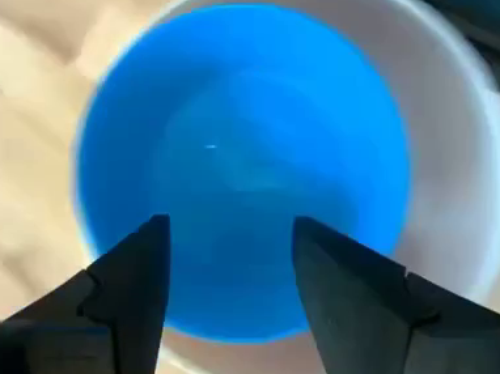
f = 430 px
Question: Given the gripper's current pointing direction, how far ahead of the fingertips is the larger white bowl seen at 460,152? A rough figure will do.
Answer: about 5 centimeters

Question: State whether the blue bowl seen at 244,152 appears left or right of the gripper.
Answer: right

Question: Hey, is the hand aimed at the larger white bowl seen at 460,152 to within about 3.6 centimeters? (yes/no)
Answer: no

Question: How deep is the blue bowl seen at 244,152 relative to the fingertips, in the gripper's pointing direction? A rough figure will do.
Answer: about 7 centimeters

